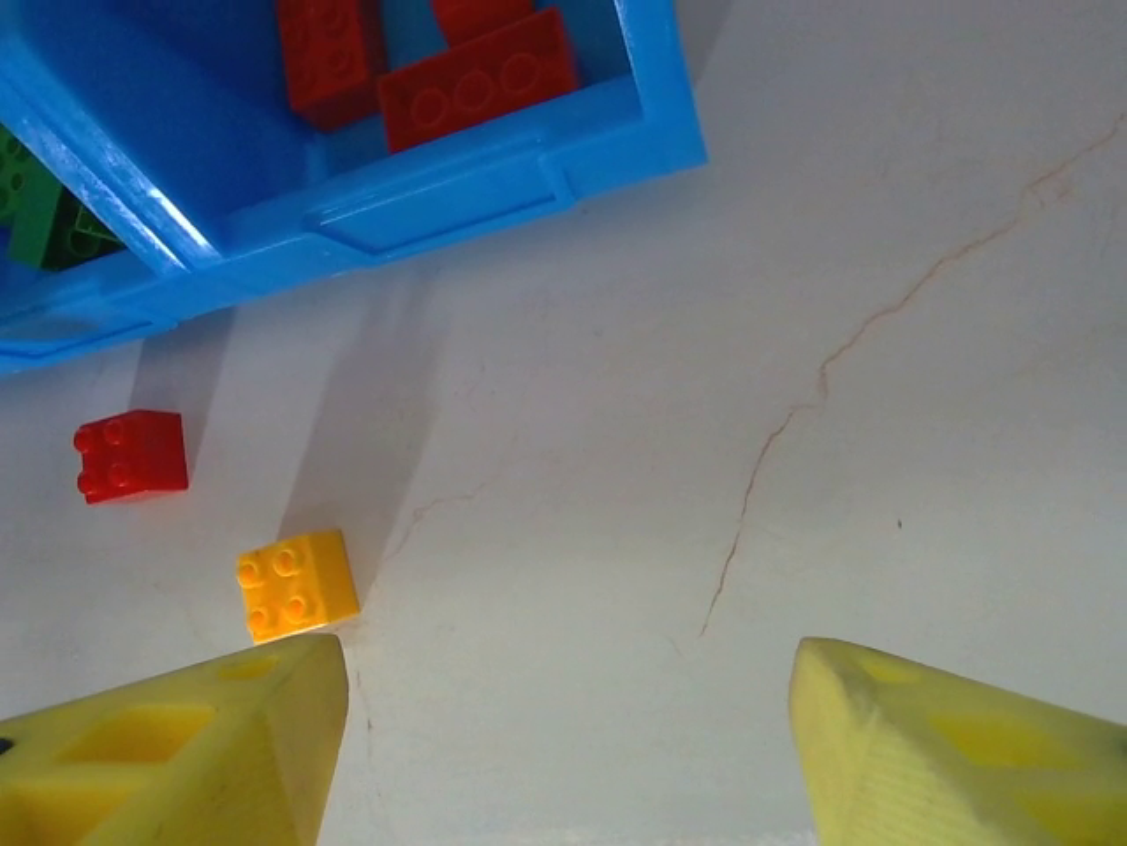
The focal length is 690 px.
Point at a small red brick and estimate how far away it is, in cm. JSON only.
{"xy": [129, 457], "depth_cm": 25.7}
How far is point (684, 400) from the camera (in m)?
0.216
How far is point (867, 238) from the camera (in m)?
0.203
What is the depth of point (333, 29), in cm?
23.6
